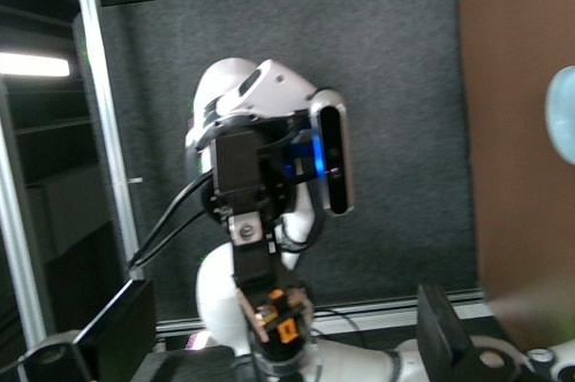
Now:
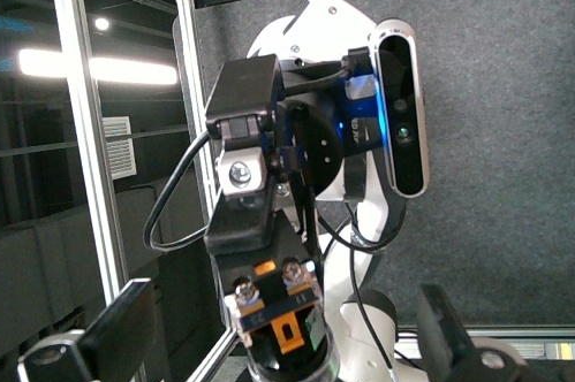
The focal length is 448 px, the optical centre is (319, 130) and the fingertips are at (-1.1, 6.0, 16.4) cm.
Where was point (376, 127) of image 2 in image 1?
[311, 164]
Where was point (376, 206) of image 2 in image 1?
[304, 215]
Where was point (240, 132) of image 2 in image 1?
[242, 201]
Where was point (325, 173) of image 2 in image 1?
[281, 206]
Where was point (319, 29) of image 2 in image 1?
[270, 93]
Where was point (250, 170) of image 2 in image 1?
[253, 228]
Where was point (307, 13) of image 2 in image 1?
[261, 81]
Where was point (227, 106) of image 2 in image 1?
[232, 183]
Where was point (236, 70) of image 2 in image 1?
[229, 149]
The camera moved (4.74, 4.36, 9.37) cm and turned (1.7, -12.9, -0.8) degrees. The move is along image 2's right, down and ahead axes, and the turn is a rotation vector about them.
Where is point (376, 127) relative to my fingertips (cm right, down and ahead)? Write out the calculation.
In image 1: (311, 164)
Lens distortion: small
Without the rotation = (311, 164) rotated by (-1.7, 12.9, 0.8) degrees = (413, 179)
Disparity in y = 179 − 127 = 52 px
Pixels from centre = 179 − 130 = 49 px
Depth = (focal length × move down − pixels from centre × move ahead) / disparity = (448 × 4.36 − 49 × 9.37) / 52 = (1953.28 − 459.13) / 52 = 1494.15 / 52 = 28.7 cm
Right of the camera = (x − centre x) × depth / focal length = (376 − 319) × 28.7 / 448 = 3.7 cm
Down from the camera = (y − centre y) × depth / focal length = (127 − 130) × 28.7 / 448 = -0.2 cm
Offset = (right, down, depth) − fingertips = (3.7, -0.2, 28.7) − (-1.1, 6.0, 16.4) = (4.8, -6.2, 12.3) cm
Between the fingers? no
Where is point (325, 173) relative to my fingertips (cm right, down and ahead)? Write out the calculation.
In image 1: (281, 206)
Lens distortion: small
Without the rotation = (281, 206) rotated by (-1.7, 12.9, 0.8) degrees = (381, 220)
Disparity in x = 381 − 325 = 56 px
Pixels from centre = 381 − 319 = 62 px
Depth = (focal length × move right − pixels from centre × move ahead) / disparity = (448 × 4.74 − 62 × 9.37) / 56 = (2123.52 − 580.94) / 56 = 1542.58 / 56 = 27.5 cm
Right of the camera = (x − centre x) × depth / focal length = (325 − 319) × 27.5 / 448 = 0.4 cm
Down from the camera = (y − centre y) × depth / focal length = (173 − 130) × 27.5 / 448 = 2.6 cm
Offset = (right, down, depth) − fingertips = (0.4, 2.6, 27.5) − (-1.1, 6.0, 16.4) = (1.5, -3.4, 11.1) cm
Between the fingers? no
